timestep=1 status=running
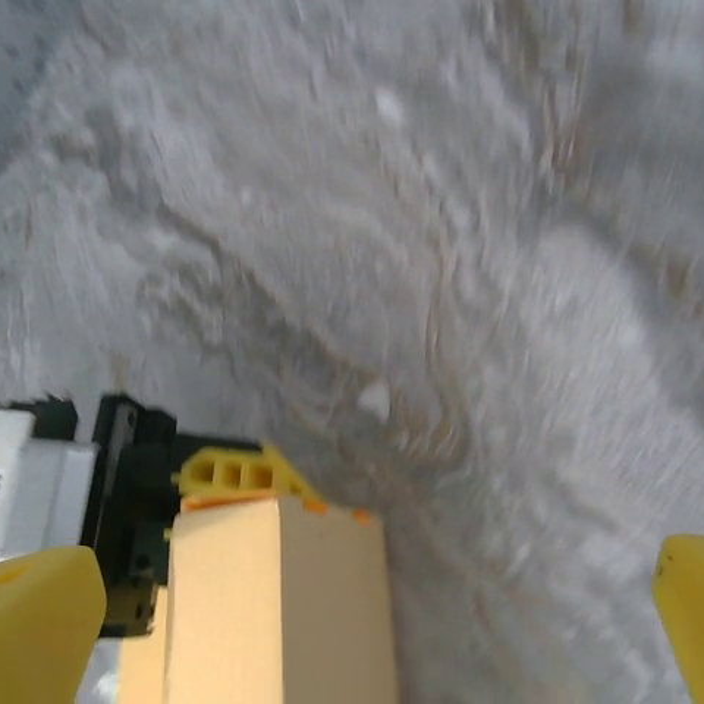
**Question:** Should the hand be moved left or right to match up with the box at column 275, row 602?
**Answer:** Left.

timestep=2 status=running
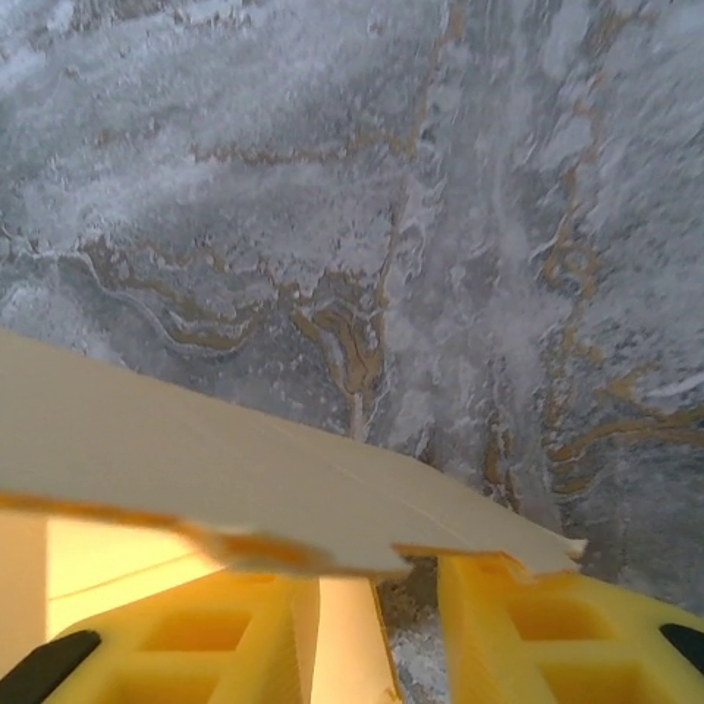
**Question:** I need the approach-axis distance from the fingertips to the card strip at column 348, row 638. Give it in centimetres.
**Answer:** 1.3 cm.

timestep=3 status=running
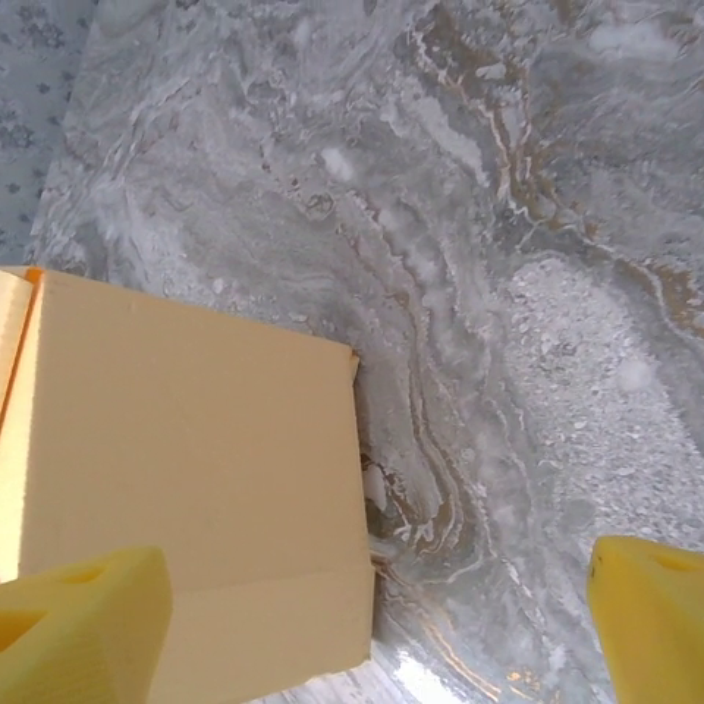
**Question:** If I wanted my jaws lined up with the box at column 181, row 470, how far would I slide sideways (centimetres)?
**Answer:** 6.6 cm left.

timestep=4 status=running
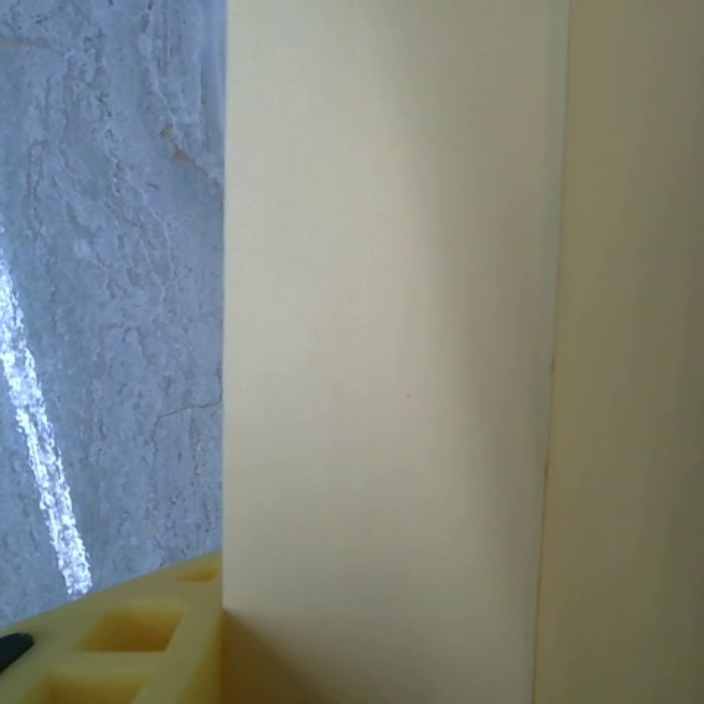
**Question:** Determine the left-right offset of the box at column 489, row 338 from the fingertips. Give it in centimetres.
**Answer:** 1.0 cm right.

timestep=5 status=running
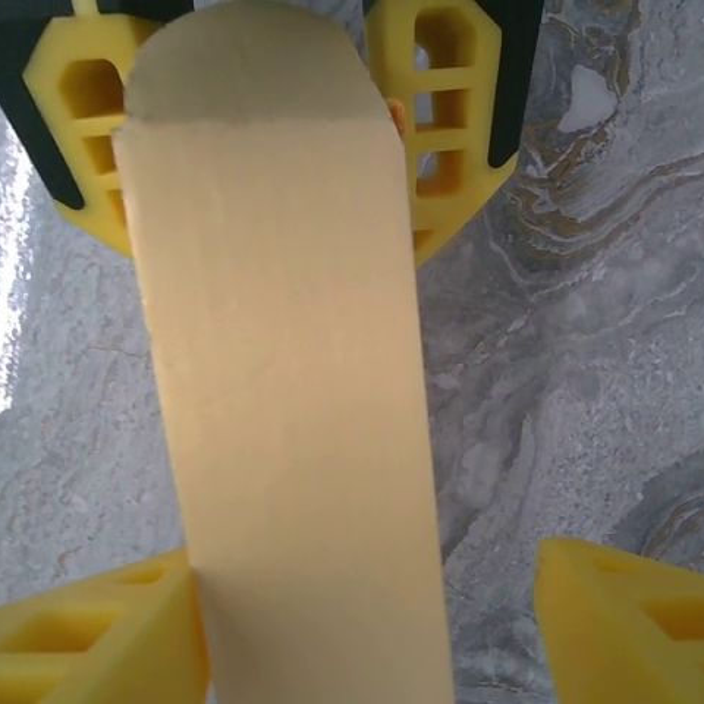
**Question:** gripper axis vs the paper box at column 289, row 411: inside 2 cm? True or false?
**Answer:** False.

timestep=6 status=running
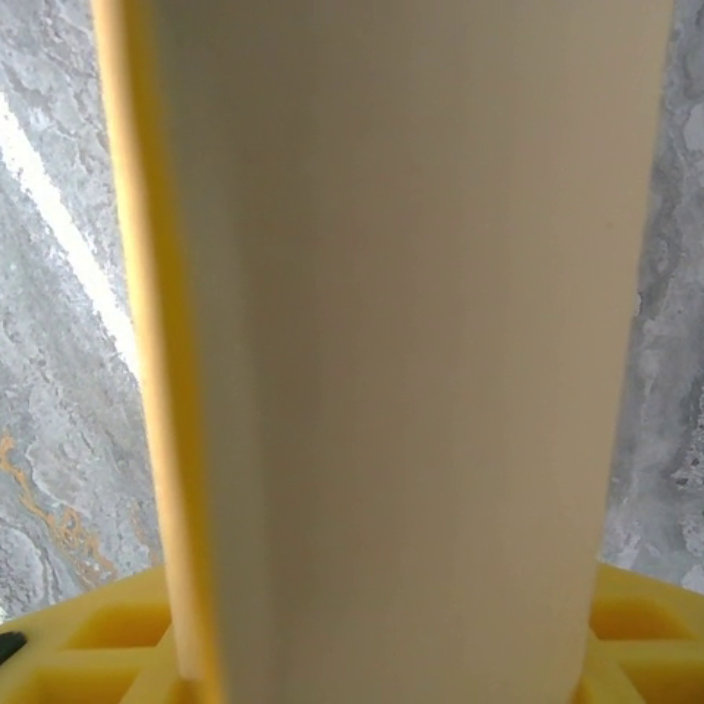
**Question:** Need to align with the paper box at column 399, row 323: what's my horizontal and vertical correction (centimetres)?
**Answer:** 0.1 cm right / 5.5 cm up.

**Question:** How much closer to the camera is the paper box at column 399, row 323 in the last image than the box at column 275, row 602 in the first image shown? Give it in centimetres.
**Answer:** 13.6 cm.

